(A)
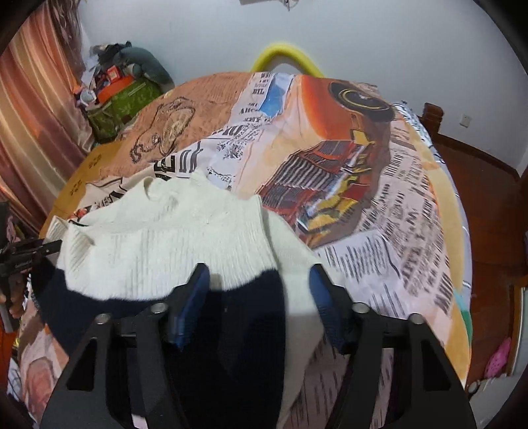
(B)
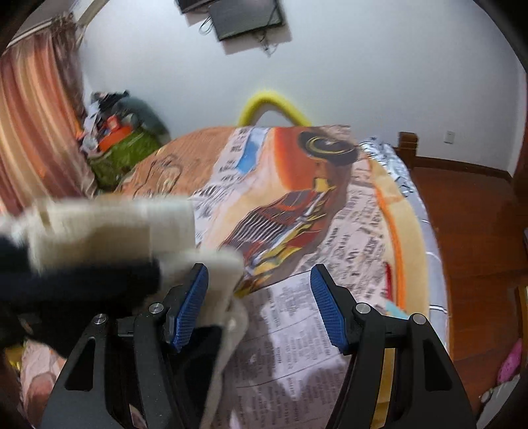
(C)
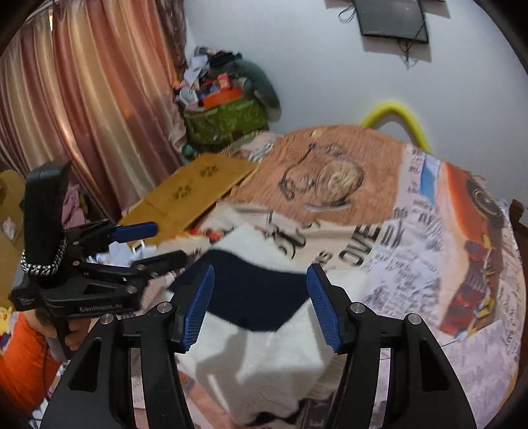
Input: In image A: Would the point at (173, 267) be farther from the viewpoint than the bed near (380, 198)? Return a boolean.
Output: False
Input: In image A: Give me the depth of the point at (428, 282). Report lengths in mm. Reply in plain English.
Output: That's 109 millimetres.
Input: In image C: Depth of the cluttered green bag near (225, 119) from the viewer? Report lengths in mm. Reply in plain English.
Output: Close to 1270 millimetres.
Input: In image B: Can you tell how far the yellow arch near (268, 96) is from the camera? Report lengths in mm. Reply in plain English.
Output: 1085 millimetres.
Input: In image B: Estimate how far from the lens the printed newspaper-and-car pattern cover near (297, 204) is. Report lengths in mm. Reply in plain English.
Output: About 335 millimetres.
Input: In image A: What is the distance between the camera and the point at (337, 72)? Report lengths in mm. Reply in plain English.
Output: Depth: 882 millimetres.
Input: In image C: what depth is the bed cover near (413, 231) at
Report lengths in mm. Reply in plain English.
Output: It's about 260 millimetres away.
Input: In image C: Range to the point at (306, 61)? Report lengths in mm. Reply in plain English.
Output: Roughly 1018 millimetres.
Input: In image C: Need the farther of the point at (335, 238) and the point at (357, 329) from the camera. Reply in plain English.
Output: I'd go with the point at (335, 238).
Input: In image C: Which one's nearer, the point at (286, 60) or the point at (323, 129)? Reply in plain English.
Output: It's the point at (323, 129).
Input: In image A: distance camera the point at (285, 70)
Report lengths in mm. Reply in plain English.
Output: Looks like 975 millimetres.
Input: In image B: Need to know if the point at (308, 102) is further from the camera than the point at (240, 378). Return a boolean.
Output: True
